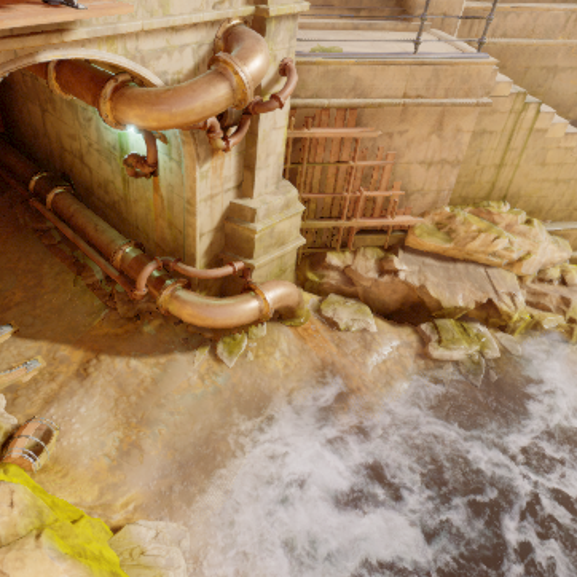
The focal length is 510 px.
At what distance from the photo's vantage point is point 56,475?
6.91 metres

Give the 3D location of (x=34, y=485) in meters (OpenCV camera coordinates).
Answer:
(-3.39, 2.60, 6.57)

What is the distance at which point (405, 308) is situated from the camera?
10612 mm

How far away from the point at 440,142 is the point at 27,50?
734 cm

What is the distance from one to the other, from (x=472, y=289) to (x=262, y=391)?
4757mm

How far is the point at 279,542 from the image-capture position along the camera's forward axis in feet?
24.3

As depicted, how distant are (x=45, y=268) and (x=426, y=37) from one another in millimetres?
9024

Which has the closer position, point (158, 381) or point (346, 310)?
point (158, 381)

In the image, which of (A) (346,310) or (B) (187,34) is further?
(A) (346,310)

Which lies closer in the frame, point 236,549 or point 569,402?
point 236,549

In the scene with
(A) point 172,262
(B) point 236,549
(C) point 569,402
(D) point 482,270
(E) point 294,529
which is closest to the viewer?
(B) point 236,549

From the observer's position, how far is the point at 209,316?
8373 mm

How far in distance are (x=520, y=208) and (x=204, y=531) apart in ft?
28.9

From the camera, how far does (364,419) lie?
8.99m

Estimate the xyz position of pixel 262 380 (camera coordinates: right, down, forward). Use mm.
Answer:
(-514, 1580, 9066)

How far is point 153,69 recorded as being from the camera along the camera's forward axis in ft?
20.1

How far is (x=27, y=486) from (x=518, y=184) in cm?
1025

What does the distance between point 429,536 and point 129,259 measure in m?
6.60

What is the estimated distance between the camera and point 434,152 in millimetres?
9848

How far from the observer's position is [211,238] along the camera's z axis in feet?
28.2

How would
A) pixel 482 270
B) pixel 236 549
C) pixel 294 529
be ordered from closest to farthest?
pixel 236 549 < pixel 294 529 < pixel 482 270

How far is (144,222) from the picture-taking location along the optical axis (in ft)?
31.0

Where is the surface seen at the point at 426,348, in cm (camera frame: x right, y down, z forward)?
(255, 110, 1023)
